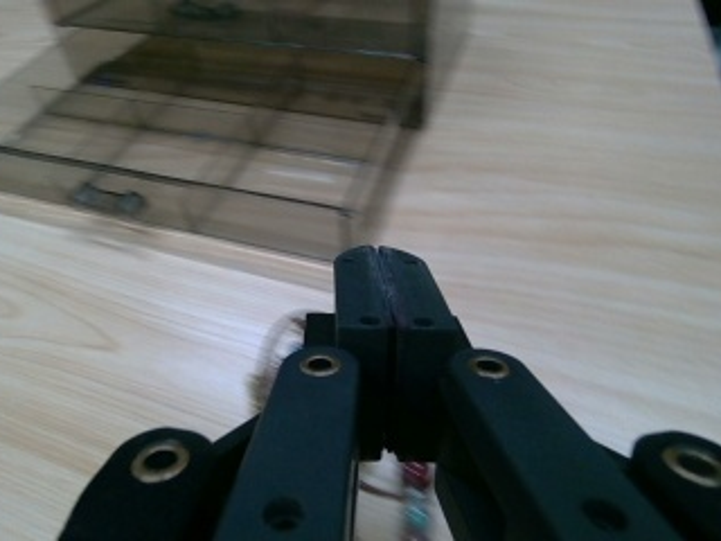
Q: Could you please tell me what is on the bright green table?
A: The table is pale wood-toned, not green.
Q: depth from camera for the point at <88, 289>
Report lengths in centimeters. Roughly is fine.
A: Roughly 19 centimetres from the viewpoint.
Q: Which is at less depth: the box near <230, 125> or the point at <212, 282>?
A: The point at <212, 282>, I think.
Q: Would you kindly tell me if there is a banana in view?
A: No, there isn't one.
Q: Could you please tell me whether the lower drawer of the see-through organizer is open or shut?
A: The lower drawer is pulled open.
